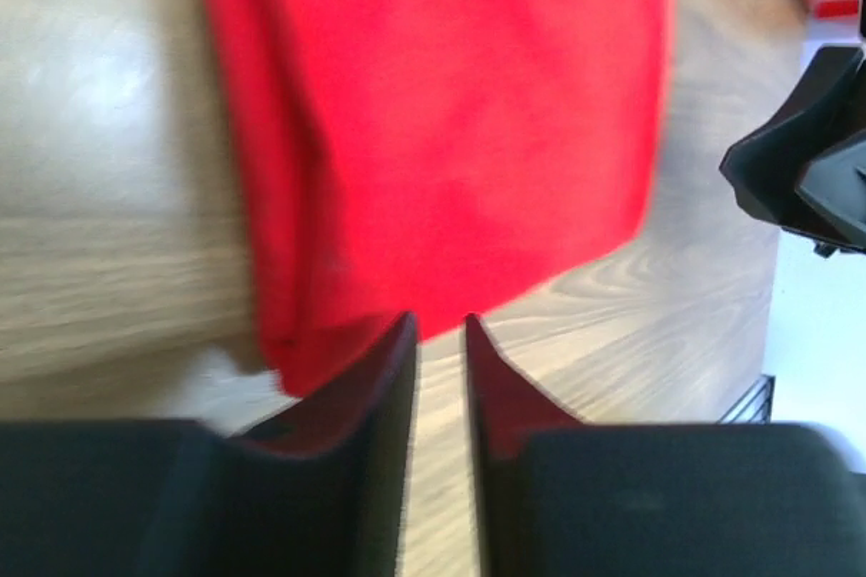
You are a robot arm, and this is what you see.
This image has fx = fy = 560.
Question: Estimate the straight-line distance from the gripper tips to the red cloth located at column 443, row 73. In metres, please.
Answer: That's about 0.08 m.

